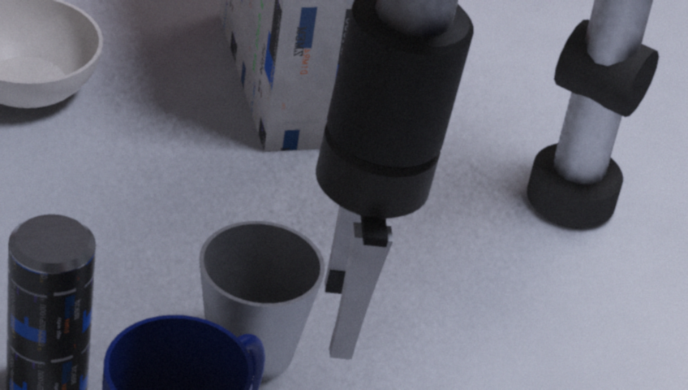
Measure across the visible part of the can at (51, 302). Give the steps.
Actual size ≈ 5.2 cm
Endpoints: (8, 301), (92, 303)
Apparent size = sqrt((92 - 8)^2 + (303 - 301)^2) = 84 px
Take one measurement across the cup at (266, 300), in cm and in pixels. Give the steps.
Actual size ≈ 7.6 cm
Endpoints: (200, 275), (308, 316)
Apparent size = sqrt((308 - 200)^2 + (316 - 275)^2) = 116 px
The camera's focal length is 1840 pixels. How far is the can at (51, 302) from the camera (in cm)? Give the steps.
Distance = focal length * actual size / apparent size = 1840 * 5.2 / 84 = 113.9 cm
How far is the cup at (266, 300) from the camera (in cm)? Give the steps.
Distance = focal length * actual size / apparent size = 1840 * 7.6 / 116 = 120.6 cm
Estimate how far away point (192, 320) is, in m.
1.12
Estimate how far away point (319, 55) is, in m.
1.38
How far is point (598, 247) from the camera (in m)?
1.39
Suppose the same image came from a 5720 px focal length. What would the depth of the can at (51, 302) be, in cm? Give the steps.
Distance = focal length * actual size / apparent size = 5720 * 5.2 / 84 = 354.1 cm
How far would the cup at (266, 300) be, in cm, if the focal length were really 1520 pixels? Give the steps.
Distance = focal length * actual size / apparent size = 1520 * 7.6 / 116 = 99.6 cm
